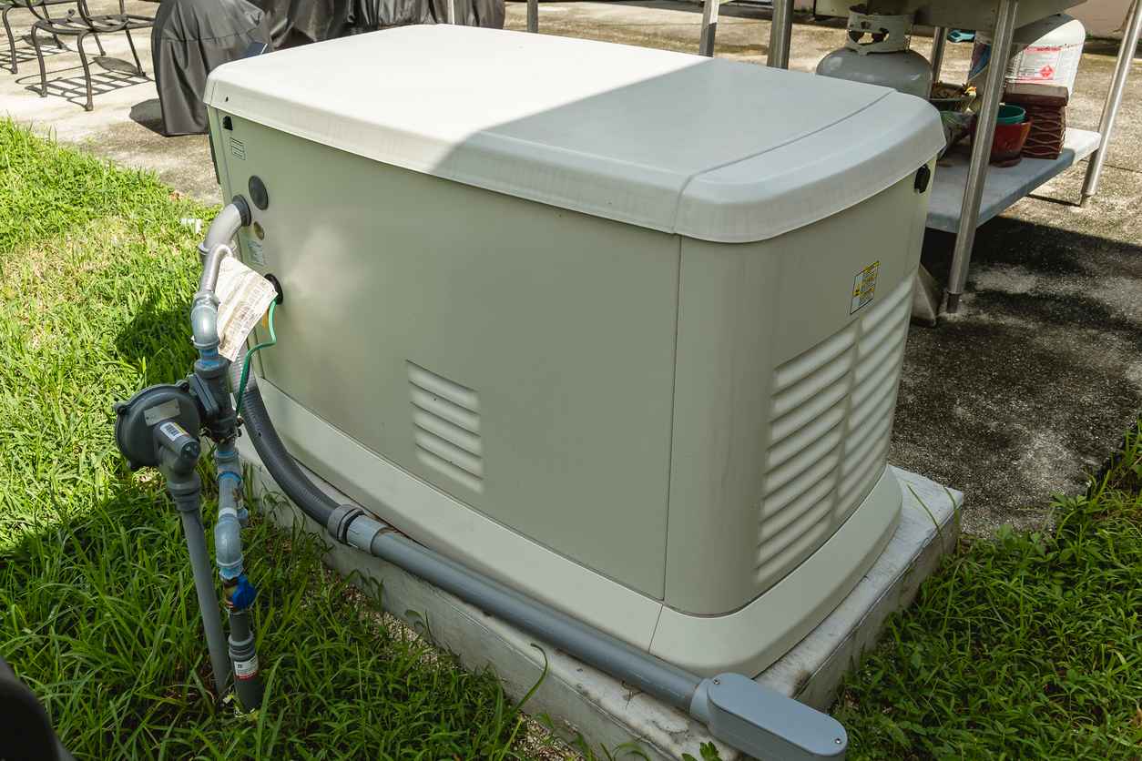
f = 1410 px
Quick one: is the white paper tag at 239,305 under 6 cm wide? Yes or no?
no

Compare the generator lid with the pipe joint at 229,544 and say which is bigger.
the generator lid

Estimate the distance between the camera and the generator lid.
235 cm

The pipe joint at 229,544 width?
4 cm

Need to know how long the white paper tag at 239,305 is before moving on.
19 cm

